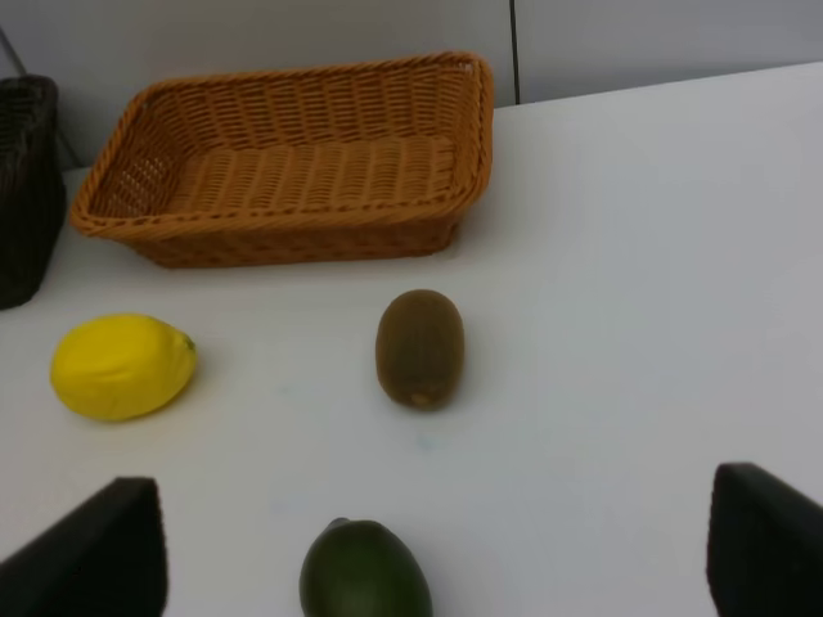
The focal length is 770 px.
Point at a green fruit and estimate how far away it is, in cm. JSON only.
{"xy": [367, 576], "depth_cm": 34.2}
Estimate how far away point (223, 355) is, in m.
0.52
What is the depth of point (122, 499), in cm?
10.7
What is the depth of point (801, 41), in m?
0.63
